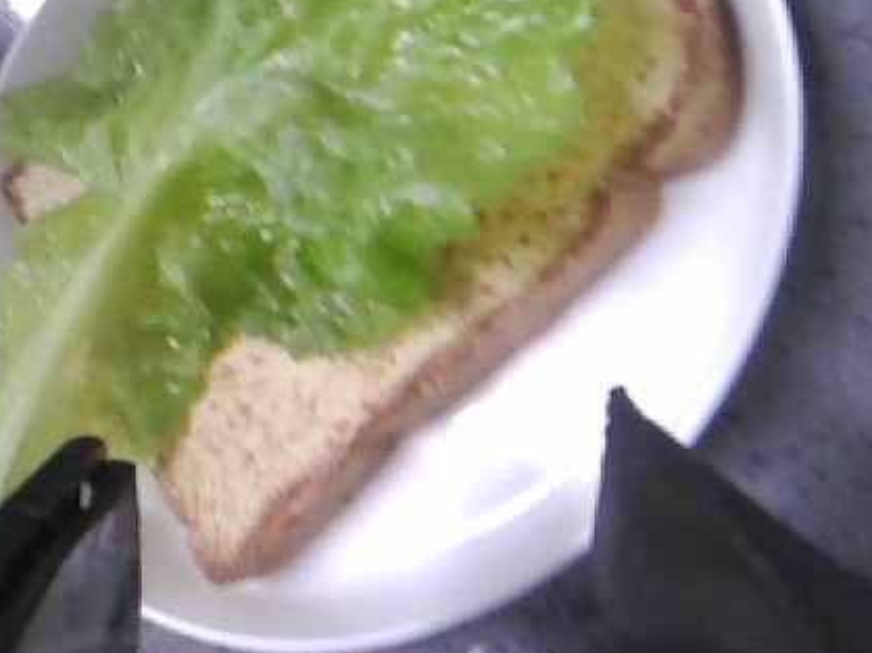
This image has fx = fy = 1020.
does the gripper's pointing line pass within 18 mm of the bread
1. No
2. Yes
1
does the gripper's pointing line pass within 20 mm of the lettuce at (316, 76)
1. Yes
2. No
2
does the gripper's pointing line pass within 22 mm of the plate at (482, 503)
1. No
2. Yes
1
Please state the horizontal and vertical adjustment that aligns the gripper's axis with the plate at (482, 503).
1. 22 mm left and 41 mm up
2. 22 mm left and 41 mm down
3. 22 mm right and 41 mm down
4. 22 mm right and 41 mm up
3
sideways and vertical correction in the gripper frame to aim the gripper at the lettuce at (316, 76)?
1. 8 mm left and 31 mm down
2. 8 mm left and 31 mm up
2
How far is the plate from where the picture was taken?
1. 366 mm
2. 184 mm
2
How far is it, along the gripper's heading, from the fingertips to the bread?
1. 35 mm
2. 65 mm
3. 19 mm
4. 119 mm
2
